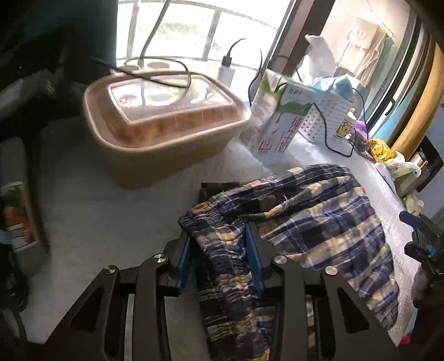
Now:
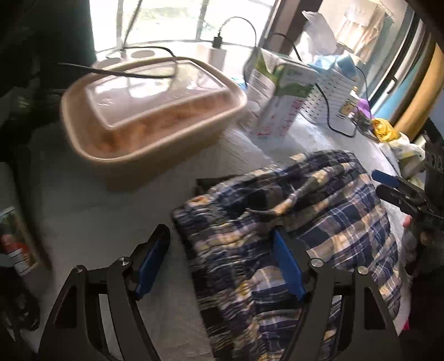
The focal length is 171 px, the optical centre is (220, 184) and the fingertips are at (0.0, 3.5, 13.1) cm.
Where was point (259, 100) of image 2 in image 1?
[262, 116]
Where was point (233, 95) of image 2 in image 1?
[239, 109]
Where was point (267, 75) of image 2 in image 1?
[270, 93]
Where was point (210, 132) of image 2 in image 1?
[217, 138]
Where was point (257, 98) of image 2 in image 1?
[260, 114]
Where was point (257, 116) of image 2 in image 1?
[260, 131]
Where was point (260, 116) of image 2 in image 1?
[262, 131]
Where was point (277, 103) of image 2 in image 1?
[278, 119]
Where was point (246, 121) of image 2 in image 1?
[249, 136]
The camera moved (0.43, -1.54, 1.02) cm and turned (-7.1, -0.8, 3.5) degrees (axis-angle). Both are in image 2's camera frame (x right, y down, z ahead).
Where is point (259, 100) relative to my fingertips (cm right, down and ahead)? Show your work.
Match in image 1: (262, 116)
Lens distortion: too large to triangulate
Depth: about 16.4 cm
Right of the camera: about 4.2 cm
Down from the camera: about -9.0 cm
Offset = (right, down, depth) - fingertips = (4.2, -9.0, 16.4) - (0.0, 3.5, 13.1) = (4.2, -12.5, 3.3) cm
Would the fingertips close on that exact spot? no
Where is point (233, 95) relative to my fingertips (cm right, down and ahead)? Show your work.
Match in image 1: (239, 109)
Lens distortion: too large to triangulate
Depth: about 15.1 cm
Right of the camera: about 1.2 cm
Down from the camera: about -8.7 cm
Offset = (right, down, depth) - fingertips = (1.2, -8.7, 15.1) - (0.0, 3.5, 13.1) = (1.2, -12.2, 2.0) cm
Would the fingertips close on that exact spot? no
